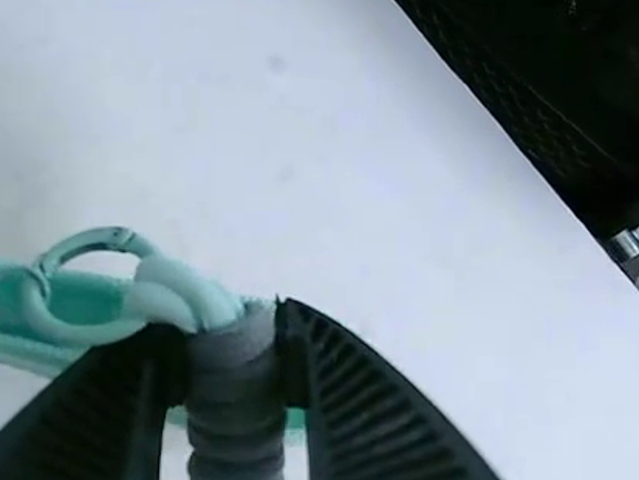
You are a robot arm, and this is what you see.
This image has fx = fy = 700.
Q1. Could you tell me how far apart the spot at pixel 506,346 and the spot at pixel 71,102 really are? Answer in centimetres.
A1. 27.0 cm

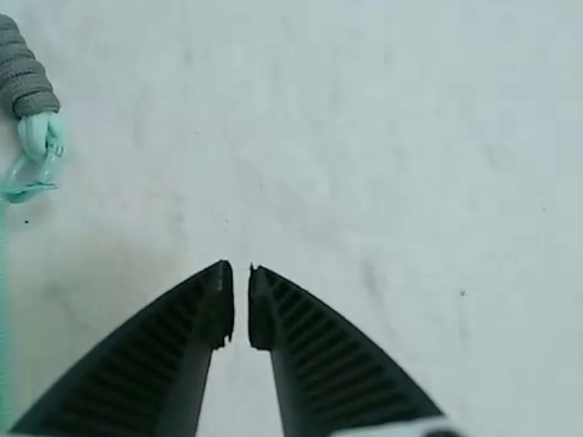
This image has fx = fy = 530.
Q2. Could you tell me how far apart the spot at pixel 367,393 and the spot at pixel 65,240 really are? Answer in centimetres.
A2. 12.0 cm

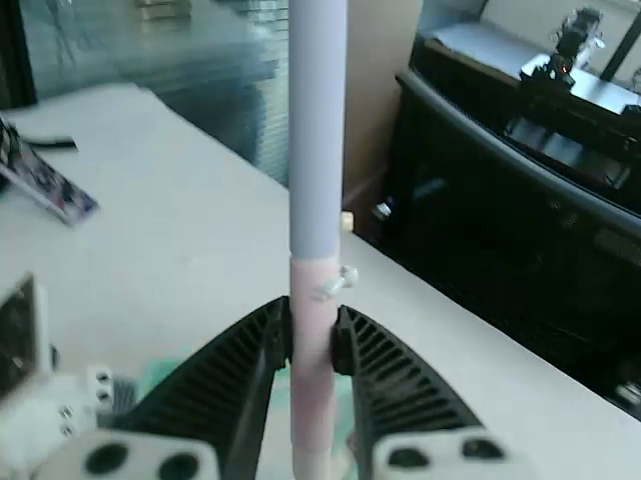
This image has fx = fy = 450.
Q3. Could you tell me how far apart the spot at pixel 620,280 and the spot at pixel 431,330 really are? Answer in centimetres.
A3. 23.6 cm

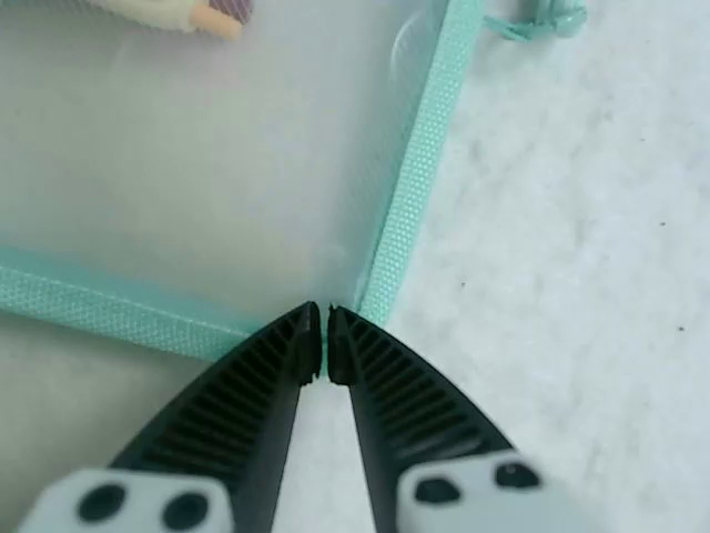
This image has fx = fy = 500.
Q4. Could you tell me how far apart the spot at pixel 430,63 and the spot at pixel 557,292 really are? Answer in centimetres.
A4. 7.7 cm

